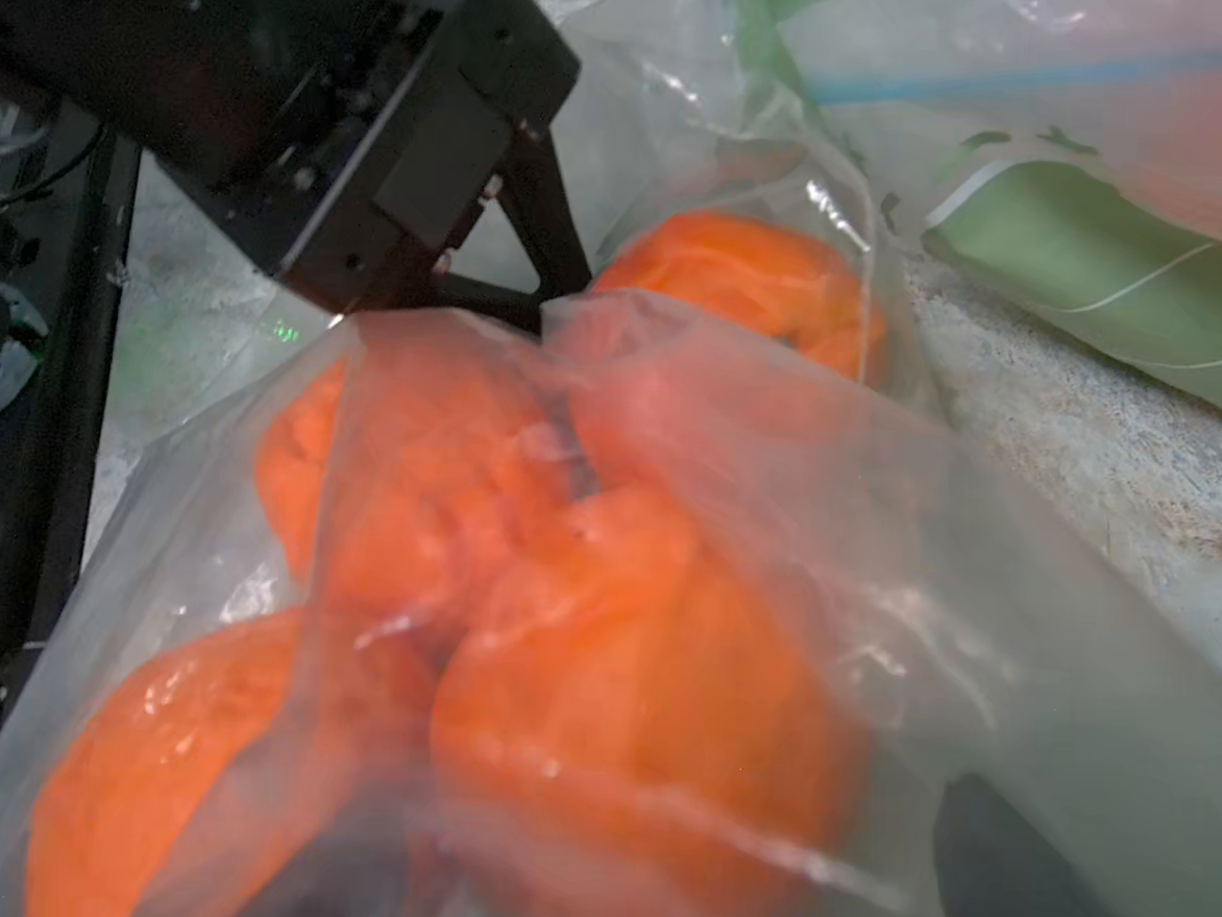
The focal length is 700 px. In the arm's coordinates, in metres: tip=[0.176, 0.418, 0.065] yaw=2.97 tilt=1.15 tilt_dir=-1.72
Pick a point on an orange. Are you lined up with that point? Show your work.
Orange: pixel (83, 815)
Going straight down, the gripper lands at: (674, 885)
Gap right in the image ≈ -0.090 m
Gap up in the image ≈ 0.002 m
Image right, in the arm's axes = (cos(yaw), sin(yaw)) = (cos(2.97), sin(2.97)) = (-0.985, 0.171)
Image up, in the arm's axes = (-sin(yaw), cos(yaw)) = (-0.171, -0.985)
Move = gap right * image right + gap up * image up = -0.090 * (-0.985, 0.171) + 0.002 * (-0.171, -0.985) = (0.088, -0.017) m
Goal = tip + move = (0.176, 0.418) + (0.088, -0.017) = (0.264, 0.401) m
Length of the move = sqrt(0.088^2 + (-0.017)^2) = 0.090 m
Lined up (within 0.02 m)? 0.090 >= 0.02, so no
